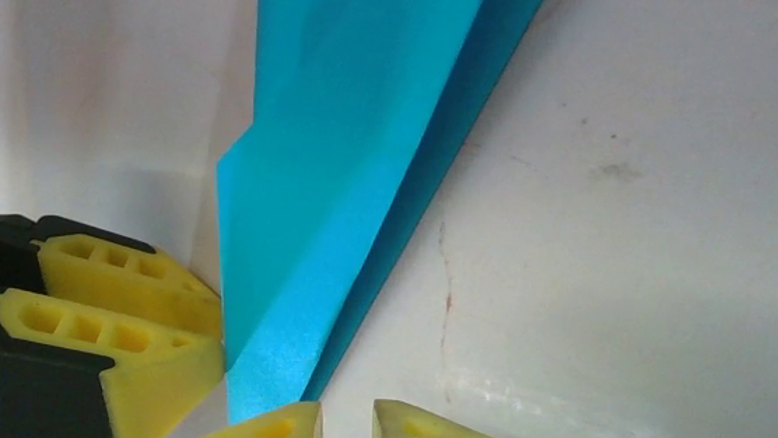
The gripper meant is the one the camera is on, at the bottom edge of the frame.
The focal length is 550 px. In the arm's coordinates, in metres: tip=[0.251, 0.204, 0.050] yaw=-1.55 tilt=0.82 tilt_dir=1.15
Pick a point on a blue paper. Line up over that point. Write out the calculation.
Blue paper: pixel (400, 0)
Where the gripper would land: (469, 365)
Gap right in the picture ≈ -0.009 m
Gap up in the picture ≈ 0.076 m
Picture right, in the arm's axes = (cos(yaw), sin(yaw)) = (cos(-1.55), sin(-1.55)) = (0.021, -1.000)
Picture up, in the arm's axes = (-sin(yaw), cos(yaw)) = (1.000, 0.021)
Move = gap right × picture right + gap up × picture up = -0.009 × (0.021, -1.000) + 0.076 × (1.000, 0.021) = (0.076, 0.011) m
Target = tip + move = (0.251, 0.204) + (0.076, 0.011) = (0.327, 0.215) m
Distance to move = √(0.076² + 0.011²) = 0.077 m
Already lined up (within 0.02 m)? 0.077 ≥ 0.02, so no
